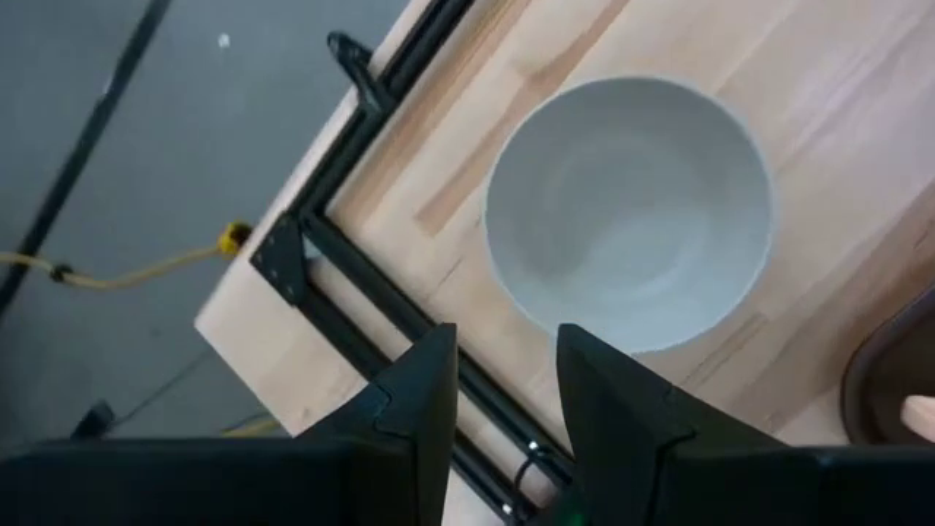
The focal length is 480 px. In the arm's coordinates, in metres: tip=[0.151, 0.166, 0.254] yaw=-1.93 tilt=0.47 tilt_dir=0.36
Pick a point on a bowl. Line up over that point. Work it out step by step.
Bowl: at (628, 212)
Spot straight below the gripper: (595, 290)
Error right in the image ~ 0.025 m
Error up in the image ~ 0.059 m
Image right, in the arm's axes = (cos(yaw), sin(yaw)) = (cos(-1.93), sin(-1.93)) = (-0.352, -0.936)
Image up, in the arm's axes = (-sin(yaw), cos(yaw)) = (0.936, -0.352)
Move = error right * image right + error up * image up = 0.025 * (-0.352, -0.936) + 0.059 * (0.936, -0.352) = (0.046, -0.044) m
New position = tip + move = (0.151, 0.166) + (0.046, -0.044) = (0.197, 0.122) m
Length of the move = sqrt(0.046**2 + (-0.044)**2) = 0.064 m
Lined up already (within 0.02 m)? 0.064 >= 0.02, so no
